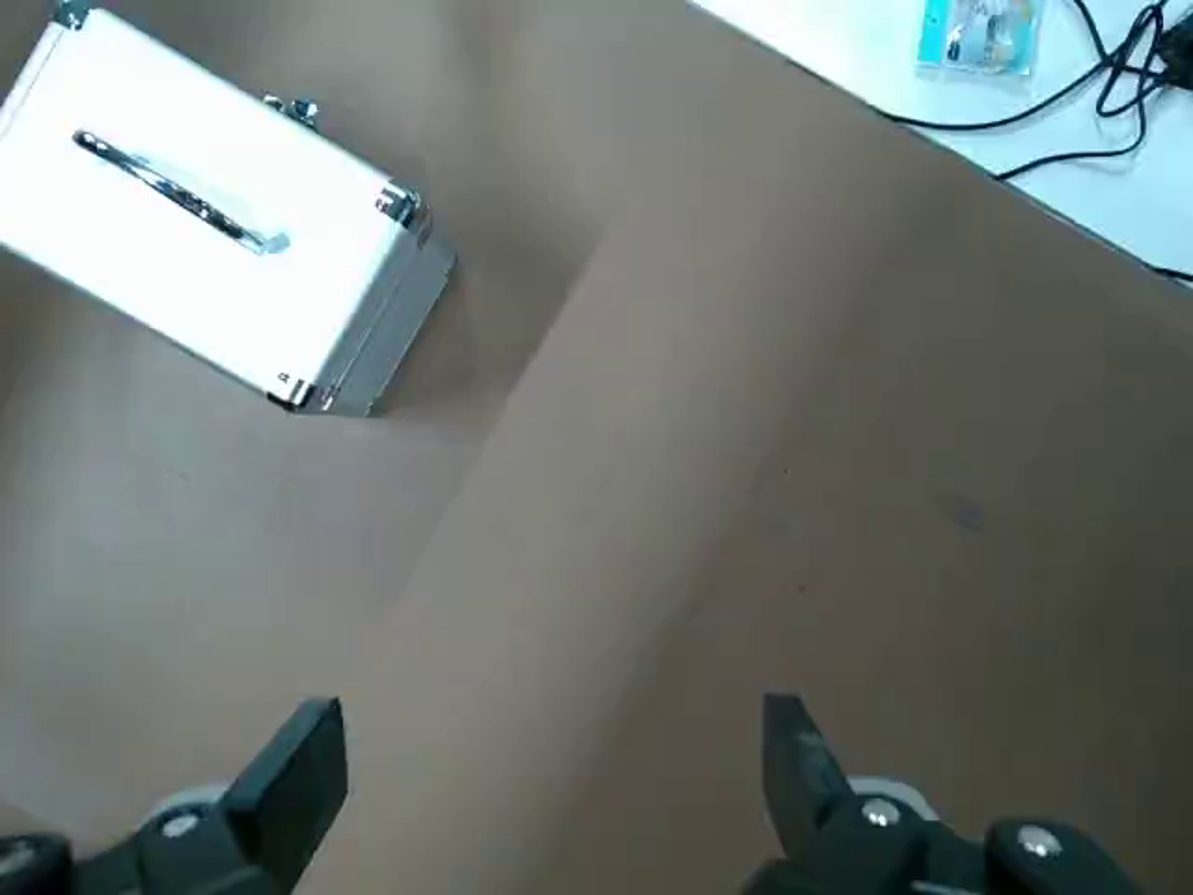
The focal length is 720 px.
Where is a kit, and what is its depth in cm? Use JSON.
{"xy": [224, 207], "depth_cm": 43.2}
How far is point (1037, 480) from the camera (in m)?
0.614
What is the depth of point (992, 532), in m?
0.615
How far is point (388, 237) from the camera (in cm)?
44.1
